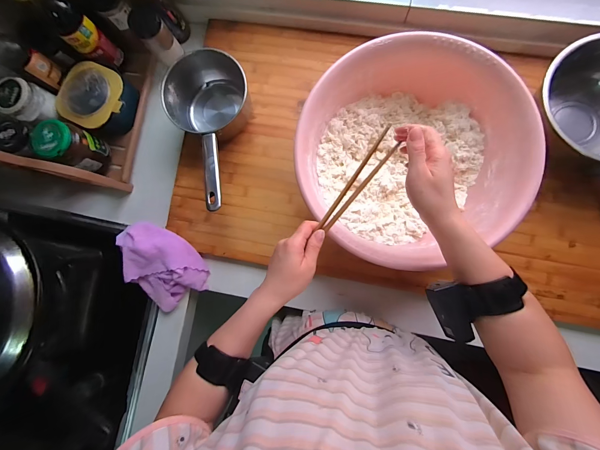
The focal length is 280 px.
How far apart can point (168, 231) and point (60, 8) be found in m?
0.417

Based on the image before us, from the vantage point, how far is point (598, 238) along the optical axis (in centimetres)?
53.1

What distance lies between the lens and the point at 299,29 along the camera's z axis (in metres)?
0.581

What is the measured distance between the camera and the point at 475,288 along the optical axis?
0.324m

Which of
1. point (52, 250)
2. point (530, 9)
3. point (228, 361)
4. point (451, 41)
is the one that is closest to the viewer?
point (228, 361)

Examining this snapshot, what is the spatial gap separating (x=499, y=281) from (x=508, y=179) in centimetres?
21.6

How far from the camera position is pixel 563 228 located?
53.9 centimetres

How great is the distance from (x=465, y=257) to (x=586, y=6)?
0.740 m

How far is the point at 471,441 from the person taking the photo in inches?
8.26

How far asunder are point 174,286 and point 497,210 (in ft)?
1.833

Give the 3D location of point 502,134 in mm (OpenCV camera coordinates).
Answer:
(325, -145, 456)

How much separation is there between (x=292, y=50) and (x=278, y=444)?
635mm

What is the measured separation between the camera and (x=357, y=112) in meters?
0.504

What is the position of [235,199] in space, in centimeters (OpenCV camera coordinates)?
(-12.6, -4.9, 54.9)

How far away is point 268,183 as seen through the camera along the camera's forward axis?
55.8 centimetres

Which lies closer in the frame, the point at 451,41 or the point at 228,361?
the point at 228,361

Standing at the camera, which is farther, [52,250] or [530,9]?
[530,9]

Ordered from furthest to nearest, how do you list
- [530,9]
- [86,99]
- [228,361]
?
[530,9], [86,99], [228,361]

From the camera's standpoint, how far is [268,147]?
558 millimetres

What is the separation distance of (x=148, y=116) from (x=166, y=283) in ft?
1.118

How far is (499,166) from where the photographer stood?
0.468 metres

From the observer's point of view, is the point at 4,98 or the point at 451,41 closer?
the point at 451,41

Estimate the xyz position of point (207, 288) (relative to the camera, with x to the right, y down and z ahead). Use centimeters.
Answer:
(-18.0, 12.4, 55.0)
